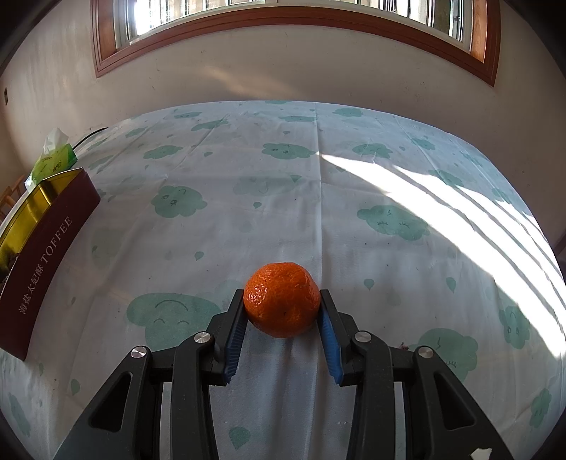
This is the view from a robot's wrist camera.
How far from the camera would you say the orange at <282, 296> is in inches? Reply in plain English.
In this image, the depth of the orange at <282, 296> is roughly 3.8 inches.
I'm about to grab the orange at <282, 296>. How wide is it in inches? Reply in plain English.
The orange at <282, 296> is approximately 1.5 inches in width.
